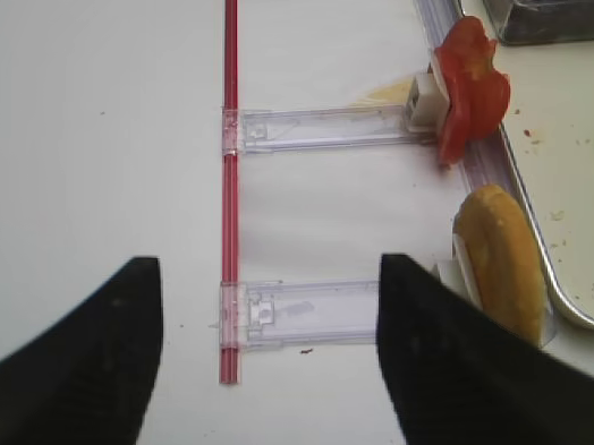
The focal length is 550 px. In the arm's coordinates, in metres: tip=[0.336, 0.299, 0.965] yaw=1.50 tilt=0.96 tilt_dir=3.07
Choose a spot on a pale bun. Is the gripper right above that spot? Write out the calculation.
Pale bun: at (503, 273)
Going straight down, the gripper lands at: (270, 436)
Offset right in the picture ≈ 0.106 m
Offset up in the picture ≈ 0.054 m
Picture right, in the arm's axes = (cos(yaw), sin(yaw)) = (cos(1.50), sin(1.50)) = (0.071, 0.997)
Picture up, in the arm's axes = (-sin(yaw), cos(yaw)) = (-0.997, 0.071)
Move = offset right · picture right + offset up · picture up = 0.106 · (0.071, 0.997) + 0.054 · (-0.997, 0.071) = (-0.046, 0.110) m
New position = tip + move = (0.336, 0.299) + (-0.046, 0.110) = (0.290, 0.409) m
Length of the move = √((-0.046)² + 0.110²) = 0.119 m
Lined up (within 0.02 m)? 0.119 ≥ 0.02, so no
